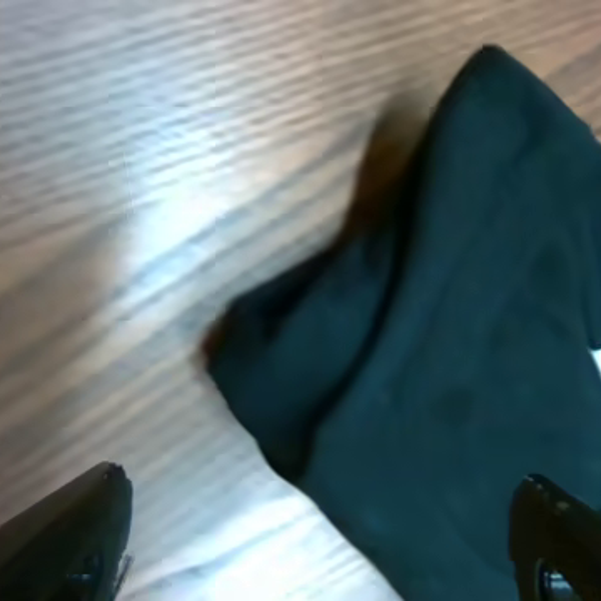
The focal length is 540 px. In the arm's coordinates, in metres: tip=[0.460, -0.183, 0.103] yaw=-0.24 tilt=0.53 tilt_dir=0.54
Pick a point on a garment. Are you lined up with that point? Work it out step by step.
Garment: pixel (406, 373)
Going straight down, the gripper lands at: (204, 368)
Gap right in the picture ~ 0.080 m
Gap up in the picture ~ -0.006 m
Picture right, in the arm's axes = (cos(yaw), sin(yaw)) = (cos(-0.24), sin(-0.24)) = (0.971, -0.238)
Picture up, in the arm's axes = (-sin(yaw), cos(yaw)) = (0.238, 0.971)
Move = gap right * picture right + gap up * picture up = 0.080 * (0.971, -0.238) + (-0.006) * (0.238, 0.971) = (0.076, -0.025) m
Target = tip + move = (0.460, -0.183) + (0.076, -0.025) = (0.536, -0.208) m
Distance to move = sqrt(0.076**2 + (-0.025)**2) = 0.080 m
Lined up (within 0.02 m)? 0.080 >= 0.02, so no
